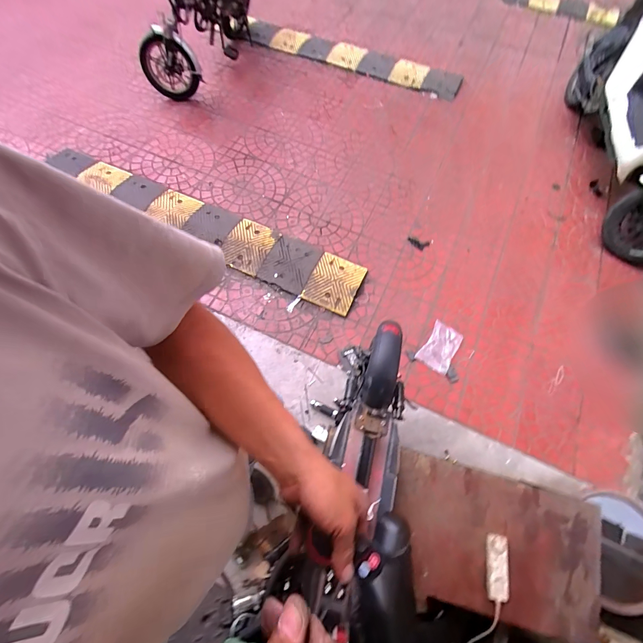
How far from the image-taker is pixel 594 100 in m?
1.91

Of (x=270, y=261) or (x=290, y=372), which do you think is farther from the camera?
(x=270, y=261)

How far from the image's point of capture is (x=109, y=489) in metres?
0.20

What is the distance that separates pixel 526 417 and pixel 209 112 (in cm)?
253.2

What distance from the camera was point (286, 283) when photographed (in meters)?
1.54

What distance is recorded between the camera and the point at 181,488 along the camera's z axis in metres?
0.27

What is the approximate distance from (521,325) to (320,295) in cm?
100.0

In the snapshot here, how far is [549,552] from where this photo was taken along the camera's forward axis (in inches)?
33.31

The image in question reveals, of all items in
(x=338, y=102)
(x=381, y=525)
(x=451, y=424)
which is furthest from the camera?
(x=338, y=102)

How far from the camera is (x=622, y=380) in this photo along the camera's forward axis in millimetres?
1407

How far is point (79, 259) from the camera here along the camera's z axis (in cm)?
20.2

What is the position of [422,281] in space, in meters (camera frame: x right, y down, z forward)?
(0.517, -0.204, 1.564)

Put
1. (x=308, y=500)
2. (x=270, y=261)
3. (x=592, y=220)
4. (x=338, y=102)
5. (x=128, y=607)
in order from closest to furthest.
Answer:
(x=128, y=607), (x=308, y=500), (x=270, y=261), (x=592, y=220), (x=338, y=102)

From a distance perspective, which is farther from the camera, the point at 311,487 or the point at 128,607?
the point at 311,487

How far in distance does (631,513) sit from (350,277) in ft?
4.70

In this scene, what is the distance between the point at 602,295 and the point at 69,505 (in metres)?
2.13

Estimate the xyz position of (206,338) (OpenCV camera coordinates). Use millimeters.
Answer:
(-130, 19, 346)

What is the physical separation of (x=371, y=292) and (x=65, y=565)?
56.82 inches

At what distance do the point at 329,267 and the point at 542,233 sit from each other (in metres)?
1.25

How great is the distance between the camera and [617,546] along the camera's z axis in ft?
4.00

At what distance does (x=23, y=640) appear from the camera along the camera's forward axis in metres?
0.17

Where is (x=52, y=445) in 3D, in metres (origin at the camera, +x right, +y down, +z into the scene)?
(-0.150, 0.069, 0.171)

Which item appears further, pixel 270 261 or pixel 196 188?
pixel 196 188
